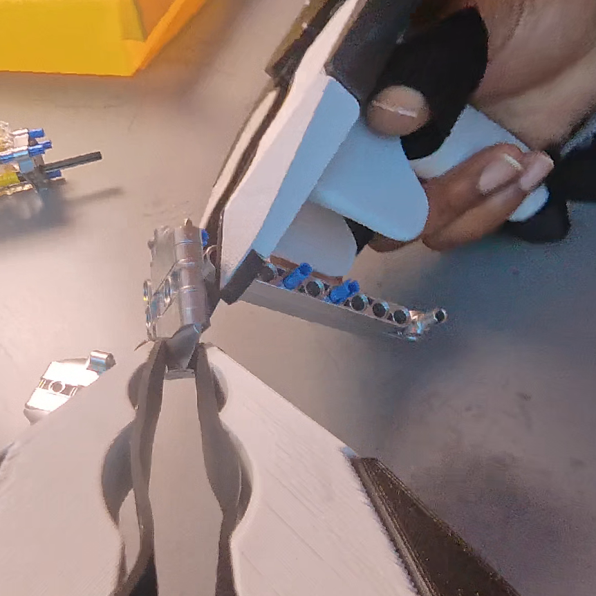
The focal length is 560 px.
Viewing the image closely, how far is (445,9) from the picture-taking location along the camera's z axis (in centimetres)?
20.9

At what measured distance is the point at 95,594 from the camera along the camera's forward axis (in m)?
0.062

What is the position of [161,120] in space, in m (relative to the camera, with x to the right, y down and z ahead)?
(-0.089, -0.109, 0.372)

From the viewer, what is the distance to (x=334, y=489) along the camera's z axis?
8.8cm

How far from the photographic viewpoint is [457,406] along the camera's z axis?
23.1 centimetres

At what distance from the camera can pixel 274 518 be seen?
0.265 feet

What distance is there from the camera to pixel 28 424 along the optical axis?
0.221 meters

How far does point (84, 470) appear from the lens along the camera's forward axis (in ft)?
0.275

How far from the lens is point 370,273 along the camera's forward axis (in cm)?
28.0

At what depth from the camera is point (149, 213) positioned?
313 millimetres
